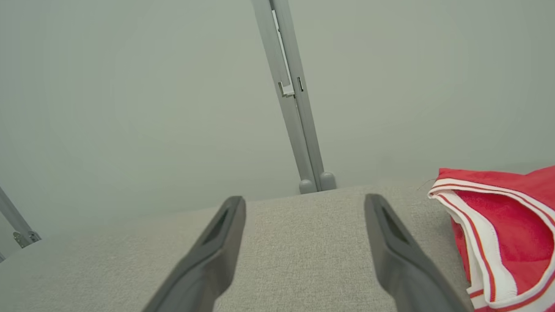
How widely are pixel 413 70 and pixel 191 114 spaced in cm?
53.3

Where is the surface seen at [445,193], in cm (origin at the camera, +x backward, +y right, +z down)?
(-28.8, 16.6, 3.6)

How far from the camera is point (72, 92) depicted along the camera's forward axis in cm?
79.8

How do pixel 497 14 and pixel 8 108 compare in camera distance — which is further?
pixel 8 108

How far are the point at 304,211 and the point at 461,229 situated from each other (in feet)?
0.686

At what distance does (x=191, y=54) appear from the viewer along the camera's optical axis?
71.7 cm

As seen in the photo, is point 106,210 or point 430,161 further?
point 106,210

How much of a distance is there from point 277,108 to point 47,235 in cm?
90.6

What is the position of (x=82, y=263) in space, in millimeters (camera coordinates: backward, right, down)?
(-459, -299, 165)

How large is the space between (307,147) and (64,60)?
635 mm

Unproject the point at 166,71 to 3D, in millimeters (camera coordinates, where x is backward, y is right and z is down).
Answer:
(-742, -263, -199)

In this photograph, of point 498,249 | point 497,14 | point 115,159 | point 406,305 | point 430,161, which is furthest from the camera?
point 115,159

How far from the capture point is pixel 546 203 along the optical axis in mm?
229

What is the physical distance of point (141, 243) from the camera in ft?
1.526

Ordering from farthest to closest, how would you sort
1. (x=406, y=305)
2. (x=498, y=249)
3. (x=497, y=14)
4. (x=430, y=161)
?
(x=430, y=161) > (x=497, y=14) > (x=498, y=249) > (x=406, y=305)

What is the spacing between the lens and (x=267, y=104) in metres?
0.737

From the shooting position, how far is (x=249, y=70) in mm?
713

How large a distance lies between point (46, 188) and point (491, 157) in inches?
49.27

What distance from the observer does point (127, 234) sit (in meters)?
0.514

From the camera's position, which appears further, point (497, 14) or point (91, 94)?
point (91, 94)

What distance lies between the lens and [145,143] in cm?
82.2

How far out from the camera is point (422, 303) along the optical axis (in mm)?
66

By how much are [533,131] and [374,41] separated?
1.436 ft
